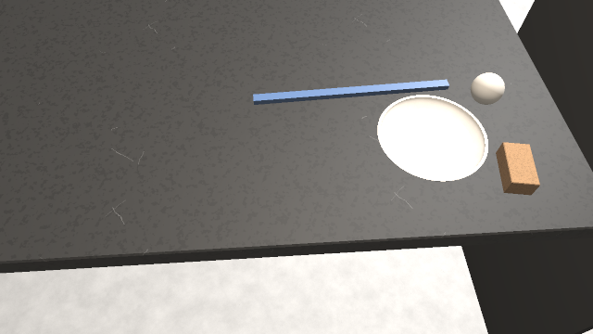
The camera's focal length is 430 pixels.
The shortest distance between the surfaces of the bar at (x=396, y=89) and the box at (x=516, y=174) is 12 centimeters.
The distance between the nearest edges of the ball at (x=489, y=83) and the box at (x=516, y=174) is 7 centimeters.
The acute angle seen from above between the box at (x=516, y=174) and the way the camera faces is 5 degrees.
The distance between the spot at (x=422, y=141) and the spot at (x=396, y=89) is 9 centimeters.
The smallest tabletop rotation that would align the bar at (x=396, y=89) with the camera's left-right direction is 7 degrees.
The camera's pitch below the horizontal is 56 degrees.
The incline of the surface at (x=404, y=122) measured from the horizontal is 0 degrees.
